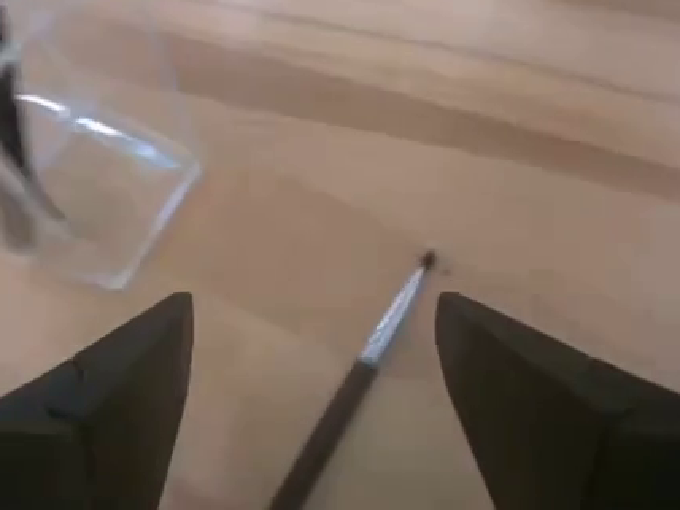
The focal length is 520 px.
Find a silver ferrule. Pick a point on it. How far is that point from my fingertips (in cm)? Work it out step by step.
Where the fingertips would meet: at (320, 315), depth ≈ 10.9 cm
Silver ferrule: at (382, 336), depth ≈ 14.0 cm
Ahead = object depth - fingertip depth = 14.0 - 10.9 = 3.1 cm
Right of the fingertips ≈ 2.0 cm
Down from the fingertips ≈ 1.1 cm
Straight-line distance = √(ahead² + right² + down²) = √(3.1² + 2.0² + 1.1²) = 3.8 cm
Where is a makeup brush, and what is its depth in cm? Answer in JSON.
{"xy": [326, 436], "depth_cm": 13.0}
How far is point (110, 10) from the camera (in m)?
0.226
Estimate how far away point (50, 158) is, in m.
0.188
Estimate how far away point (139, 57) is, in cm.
20.7
